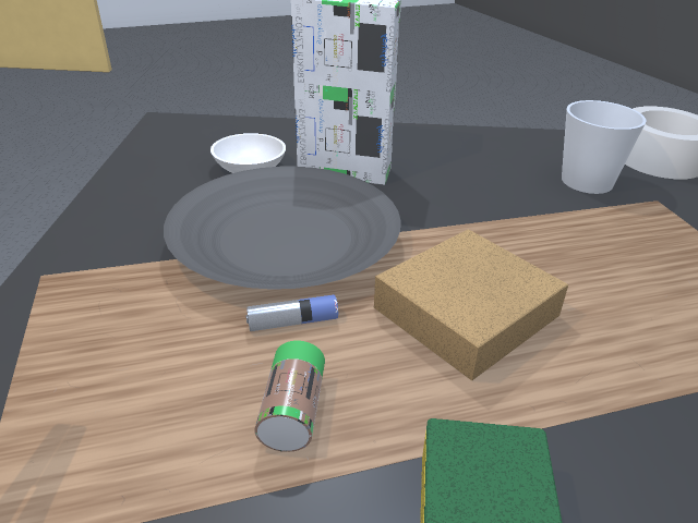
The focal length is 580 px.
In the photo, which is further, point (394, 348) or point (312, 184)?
point (312, 184)

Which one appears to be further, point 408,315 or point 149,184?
point 149,184

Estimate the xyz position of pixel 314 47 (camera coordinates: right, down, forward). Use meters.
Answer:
(-0.032, -0.203, 0.557)

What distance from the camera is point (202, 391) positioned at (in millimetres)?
386

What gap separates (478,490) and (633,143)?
0.441 meters

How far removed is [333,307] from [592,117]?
1.302 feet

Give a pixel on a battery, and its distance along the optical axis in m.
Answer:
(291, 313), 0.427 m

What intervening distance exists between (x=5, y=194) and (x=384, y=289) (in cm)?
175.8

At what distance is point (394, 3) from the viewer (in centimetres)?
53.0

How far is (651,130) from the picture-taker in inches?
25.36

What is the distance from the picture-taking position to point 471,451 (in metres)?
0.307

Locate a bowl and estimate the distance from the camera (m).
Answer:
(248,151), 0.664 m

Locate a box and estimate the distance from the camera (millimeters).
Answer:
(469, 301), 413 millimeters

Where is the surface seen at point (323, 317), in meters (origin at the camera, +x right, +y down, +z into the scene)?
(-0.019, 0.042, 0.434)

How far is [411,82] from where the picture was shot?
278.6 centimetres

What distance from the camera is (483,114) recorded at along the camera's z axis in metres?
2.467

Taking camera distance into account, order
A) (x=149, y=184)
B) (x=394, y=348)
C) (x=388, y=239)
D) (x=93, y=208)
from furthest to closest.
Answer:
1. (x=149, y=184)
2. (x=93, y=208)
3. (x=388, y=239)
4. (x=394, y=348)

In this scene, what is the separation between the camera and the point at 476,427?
32.0cm

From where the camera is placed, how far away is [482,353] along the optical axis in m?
0.384

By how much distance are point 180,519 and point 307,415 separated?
83mm
